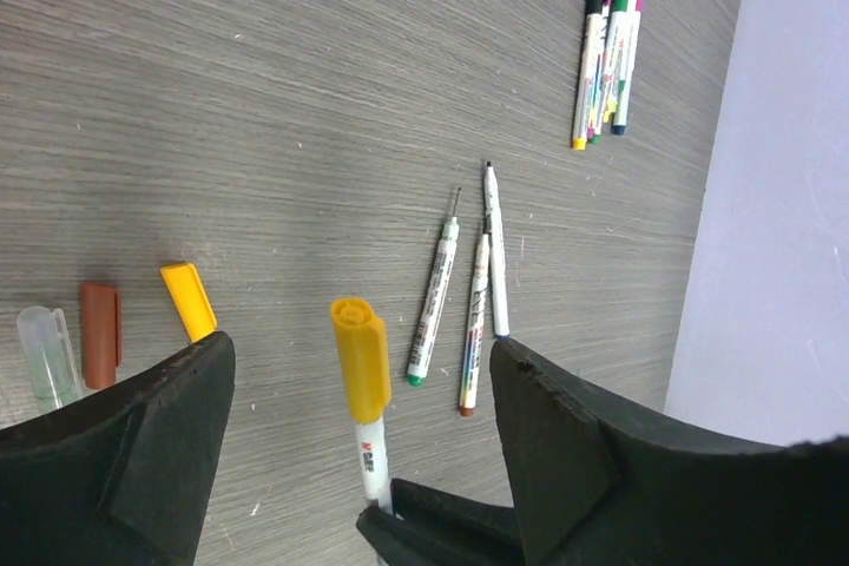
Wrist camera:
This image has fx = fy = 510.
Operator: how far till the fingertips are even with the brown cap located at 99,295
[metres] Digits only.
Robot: 0.038
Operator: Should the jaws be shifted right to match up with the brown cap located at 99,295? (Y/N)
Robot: N
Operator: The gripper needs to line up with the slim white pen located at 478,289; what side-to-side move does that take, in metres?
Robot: 0.076 to the right
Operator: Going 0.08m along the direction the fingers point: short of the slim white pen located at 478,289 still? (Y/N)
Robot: Y
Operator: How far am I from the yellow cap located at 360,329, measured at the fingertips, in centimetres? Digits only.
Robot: 1.8
